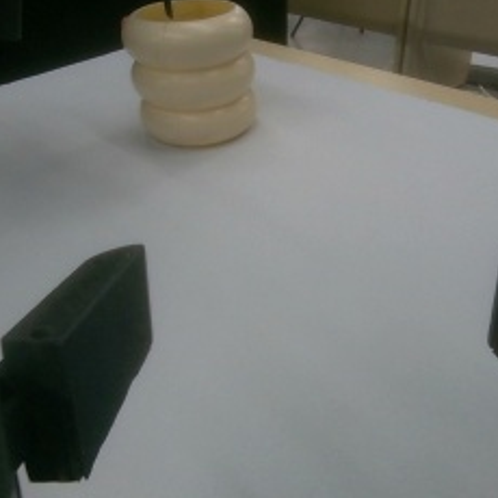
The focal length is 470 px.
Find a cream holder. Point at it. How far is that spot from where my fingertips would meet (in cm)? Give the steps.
Where the fingertips would meet: pixel (313, 274), depth ≈ 11.2 cm
Cream holder: pixel (191, 70), depth ≈ 35.1 cm
Forward = object depth - fingertip depth = 35.1 - 11.2 = 23.9 cm
Right of the fingertips ≈ -7.2 cm
Down from the fingertips ≈ -13.5 cm
Straight-line distance = √(forward² + right² + down²) = √(23.9² + (-7.2)² + (-13.5)²) = 28.4 cm
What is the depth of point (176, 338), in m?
0.24
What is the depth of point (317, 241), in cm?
29.3
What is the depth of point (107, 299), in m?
0.08
